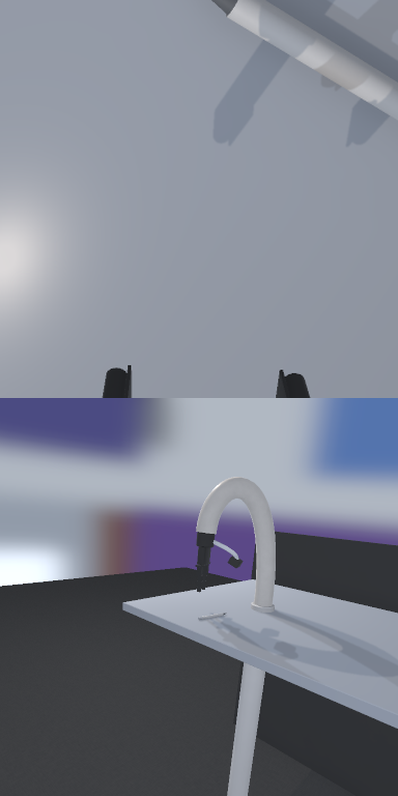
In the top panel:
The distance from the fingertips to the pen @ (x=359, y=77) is 10.6 centimetres.
